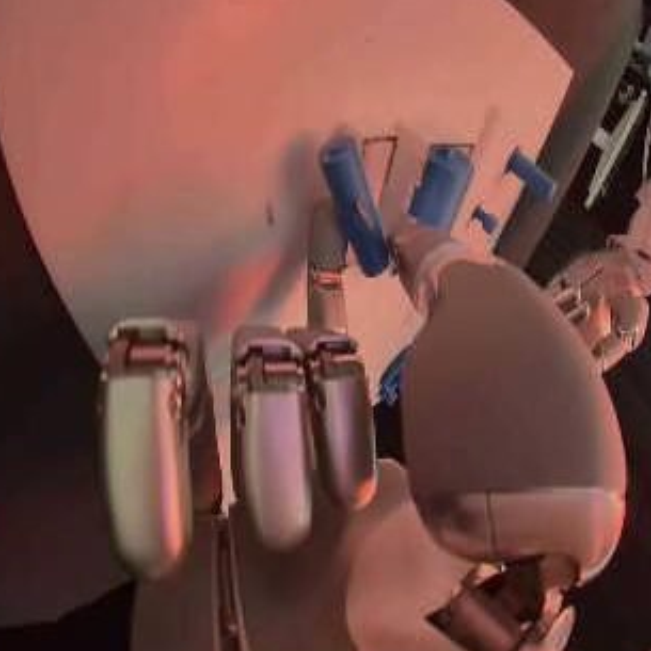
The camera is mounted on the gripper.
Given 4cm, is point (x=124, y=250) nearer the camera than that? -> no
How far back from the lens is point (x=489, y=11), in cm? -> 9.5cm
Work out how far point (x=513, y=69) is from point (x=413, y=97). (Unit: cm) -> 9.8cm
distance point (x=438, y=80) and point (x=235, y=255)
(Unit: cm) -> 11.7cm
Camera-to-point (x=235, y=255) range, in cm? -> 11.7cm
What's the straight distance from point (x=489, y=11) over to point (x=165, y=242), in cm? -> 17.6cm
